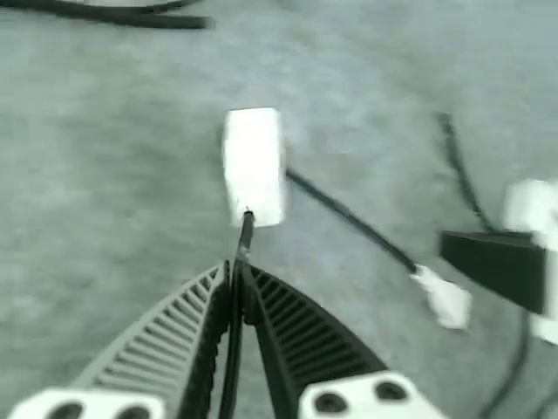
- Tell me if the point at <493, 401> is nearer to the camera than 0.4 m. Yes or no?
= Yes.
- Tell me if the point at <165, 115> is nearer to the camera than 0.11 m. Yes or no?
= No.
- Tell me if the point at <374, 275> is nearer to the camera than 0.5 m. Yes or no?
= Yes.
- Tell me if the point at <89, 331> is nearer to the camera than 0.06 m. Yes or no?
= No.
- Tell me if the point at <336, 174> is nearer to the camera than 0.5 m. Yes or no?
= Yes.
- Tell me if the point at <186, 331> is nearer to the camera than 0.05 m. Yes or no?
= No.
